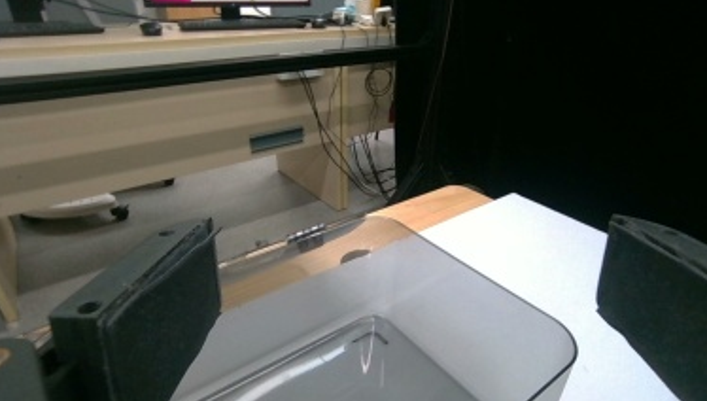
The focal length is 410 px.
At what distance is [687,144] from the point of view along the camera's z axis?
3.286ft

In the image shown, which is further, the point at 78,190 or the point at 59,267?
the point at 59,267

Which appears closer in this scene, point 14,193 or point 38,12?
point 14,193

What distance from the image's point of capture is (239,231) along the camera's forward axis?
5.482ft

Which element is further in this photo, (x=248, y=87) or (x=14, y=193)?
(x=248, y=87)

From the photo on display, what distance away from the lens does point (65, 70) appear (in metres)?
1.054

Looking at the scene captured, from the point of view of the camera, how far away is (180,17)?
1.608 metres

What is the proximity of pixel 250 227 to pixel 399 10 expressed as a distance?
39.29 inches

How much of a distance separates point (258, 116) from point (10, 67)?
657 millimetres

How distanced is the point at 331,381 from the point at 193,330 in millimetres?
239

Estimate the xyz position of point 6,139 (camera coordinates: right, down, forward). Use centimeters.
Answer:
(-88.9, -15.7, 107.0)

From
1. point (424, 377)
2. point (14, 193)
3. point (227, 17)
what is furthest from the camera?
point (227, 17)

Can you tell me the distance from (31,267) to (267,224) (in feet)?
2.735

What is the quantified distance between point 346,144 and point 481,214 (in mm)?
1209

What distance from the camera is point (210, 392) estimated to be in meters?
0.287

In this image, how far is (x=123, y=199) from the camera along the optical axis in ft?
6.287

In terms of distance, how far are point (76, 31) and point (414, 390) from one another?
141.9 centimetres

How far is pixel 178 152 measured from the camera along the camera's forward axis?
1.340 meters

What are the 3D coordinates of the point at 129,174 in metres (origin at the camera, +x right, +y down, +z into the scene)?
(-0.693, -0.079, 1.283)

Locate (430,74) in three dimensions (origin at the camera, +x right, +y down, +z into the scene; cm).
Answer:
(25.7, -42.0, 137.1)

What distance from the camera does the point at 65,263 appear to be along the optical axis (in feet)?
4.847

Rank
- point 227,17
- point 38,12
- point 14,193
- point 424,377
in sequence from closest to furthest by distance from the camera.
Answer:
point 424,377 → point 14,193 → point 38,12 → point 227,17

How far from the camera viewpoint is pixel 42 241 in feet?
5.276
